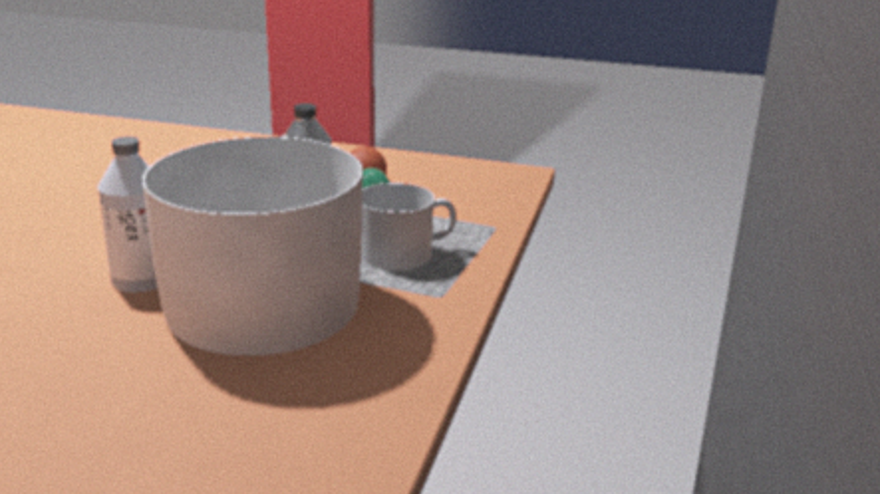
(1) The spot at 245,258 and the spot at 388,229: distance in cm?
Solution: 24.2 cm.
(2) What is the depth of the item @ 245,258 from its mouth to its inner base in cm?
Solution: 15.5 cm.
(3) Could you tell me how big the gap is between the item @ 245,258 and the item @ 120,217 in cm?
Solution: 1.5 cm.
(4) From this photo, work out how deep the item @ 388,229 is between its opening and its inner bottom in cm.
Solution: 7.3 cm.
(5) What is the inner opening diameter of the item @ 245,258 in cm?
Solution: 22.2 cm.
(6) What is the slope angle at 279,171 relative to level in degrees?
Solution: 89 degrees.
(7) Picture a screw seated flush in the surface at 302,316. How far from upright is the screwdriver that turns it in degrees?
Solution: 86 degrees.
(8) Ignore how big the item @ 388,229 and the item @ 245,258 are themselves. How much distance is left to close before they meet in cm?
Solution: 3.6 cm.
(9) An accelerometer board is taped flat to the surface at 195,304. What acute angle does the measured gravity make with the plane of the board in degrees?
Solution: 3 degrees.
